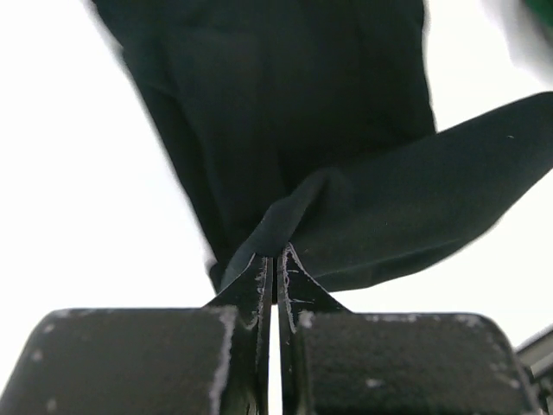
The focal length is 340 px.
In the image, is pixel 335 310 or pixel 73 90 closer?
pixel 335 310

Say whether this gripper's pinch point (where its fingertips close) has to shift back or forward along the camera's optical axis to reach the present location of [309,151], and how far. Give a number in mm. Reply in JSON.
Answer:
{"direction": "forward", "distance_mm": 140}

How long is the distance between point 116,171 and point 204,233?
0.274 feet

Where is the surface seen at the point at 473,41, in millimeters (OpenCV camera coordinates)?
(188, -163, 318)

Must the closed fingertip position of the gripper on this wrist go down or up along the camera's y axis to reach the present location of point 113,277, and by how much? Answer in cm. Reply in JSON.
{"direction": "down", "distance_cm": 3.8}

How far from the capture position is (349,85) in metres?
0.288

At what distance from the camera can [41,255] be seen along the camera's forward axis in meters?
0.249

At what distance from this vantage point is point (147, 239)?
0.268 m

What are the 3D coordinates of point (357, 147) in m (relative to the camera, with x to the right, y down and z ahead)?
(0.071, -0.056, 0.300)

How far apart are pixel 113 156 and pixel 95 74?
0.060m

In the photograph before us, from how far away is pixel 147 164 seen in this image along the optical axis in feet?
0.849

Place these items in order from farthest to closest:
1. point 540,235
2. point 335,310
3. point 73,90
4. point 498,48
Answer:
point 540,235 > point 498,48 > point 73,90 > point 335,310

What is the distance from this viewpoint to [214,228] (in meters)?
0.280

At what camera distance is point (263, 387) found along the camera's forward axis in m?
0.064

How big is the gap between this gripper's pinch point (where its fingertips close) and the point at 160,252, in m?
0.157

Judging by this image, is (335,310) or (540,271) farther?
(540,271)

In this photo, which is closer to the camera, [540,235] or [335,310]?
[335,310]

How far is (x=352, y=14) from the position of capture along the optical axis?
0.895ft

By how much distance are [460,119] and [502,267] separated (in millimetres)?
180

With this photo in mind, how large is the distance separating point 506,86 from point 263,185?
276 millimetres

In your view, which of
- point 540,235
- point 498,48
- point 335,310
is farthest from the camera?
point 540,235

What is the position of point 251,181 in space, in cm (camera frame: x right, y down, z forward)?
(-2.3, -2.2, 27.7)

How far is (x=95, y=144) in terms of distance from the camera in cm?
24.7

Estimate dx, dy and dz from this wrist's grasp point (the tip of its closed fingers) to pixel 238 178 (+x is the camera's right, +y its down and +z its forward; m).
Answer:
(-0.031, -0.043, 0.124)

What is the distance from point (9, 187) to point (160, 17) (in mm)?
163

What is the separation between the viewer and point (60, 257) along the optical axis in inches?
9.95

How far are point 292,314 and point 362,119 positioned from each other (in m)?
0.258
